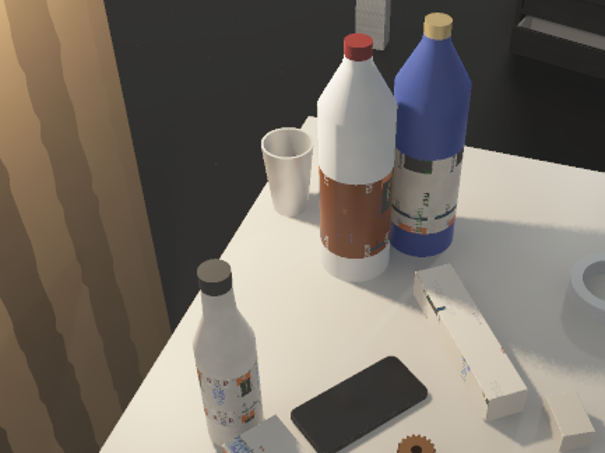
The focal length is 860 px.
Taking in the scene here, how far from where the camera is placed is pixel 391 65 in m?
2.796

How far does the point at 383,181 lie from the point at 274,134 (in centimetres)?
21.7

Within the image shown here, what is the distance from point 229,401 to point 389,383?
0.194 m

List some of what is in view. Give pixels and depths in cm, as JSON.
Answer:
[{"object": "cup", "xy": [288, 171], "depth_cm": 110.4}, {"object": "bottle", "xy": [356, 165], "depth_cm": 94.7}]

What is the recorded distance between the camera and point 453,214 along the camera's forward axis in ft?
3.530

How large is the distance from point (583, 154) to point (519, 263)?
1.451 metres

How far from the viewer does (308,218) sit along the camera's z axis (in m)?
1.161

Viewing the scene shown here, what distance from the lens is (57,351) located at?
143.6 cm

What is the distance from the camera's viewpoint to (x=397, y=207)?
1066 mm

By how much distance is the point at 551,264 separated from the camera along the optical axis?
1.080 m

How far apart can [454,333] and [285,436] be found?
0.245 metres

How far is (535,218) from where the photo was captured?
1148 mm

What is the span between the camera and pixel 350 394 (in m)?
0.926

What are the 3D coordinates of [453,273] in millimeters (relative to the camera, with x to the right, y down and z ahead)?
(181, 56, 1019)

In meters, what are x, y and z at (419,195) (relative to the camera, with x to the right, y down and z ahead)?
(0.142, -0.038, 1.031)
